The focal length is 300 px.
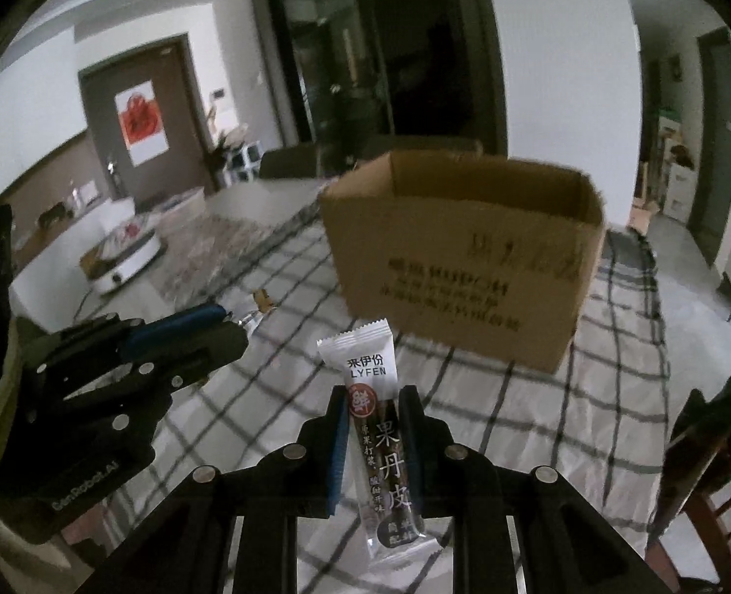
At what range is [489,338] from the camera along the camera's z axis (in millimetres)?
246

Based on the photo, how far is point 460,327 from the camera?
0.26 metres

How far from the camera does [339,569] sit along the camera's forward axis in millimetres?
141

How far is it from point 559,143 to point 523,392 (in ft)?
3.96

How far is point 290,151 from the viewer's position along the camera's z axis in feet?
3.18

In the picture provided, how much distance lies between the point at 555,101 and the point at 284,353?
1.30m

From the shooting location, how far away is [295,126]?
188.0 centimetres

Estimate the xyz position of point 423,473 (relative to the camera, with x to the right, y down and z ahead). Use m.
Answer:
(0.015, 0.045, 0.067)

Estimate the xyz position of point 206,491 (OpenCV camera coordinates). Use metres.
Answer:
(-0.039, 0.046, 0.055)

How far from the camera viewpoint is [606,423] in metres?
0.18

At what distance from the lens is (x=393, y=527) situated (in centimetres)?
8.5

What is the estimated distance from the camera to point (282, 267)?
18.55 inches

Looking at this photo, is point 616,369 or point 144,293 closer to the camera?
point 616,369

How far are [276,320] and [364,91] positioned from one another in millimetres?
1643

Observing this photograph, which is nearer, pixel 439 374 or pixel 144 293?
pixel 439 374

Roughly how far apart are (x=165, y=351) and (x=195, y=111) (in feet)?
8.62

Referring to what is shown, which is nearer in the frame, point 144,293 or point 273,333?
point 273,333

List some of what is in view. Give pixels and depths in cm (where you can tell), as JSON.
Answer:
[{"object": "wooden chair", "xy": [704, 466]}, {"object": "white appliance", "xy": [129, 264], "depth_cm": 58.3}]
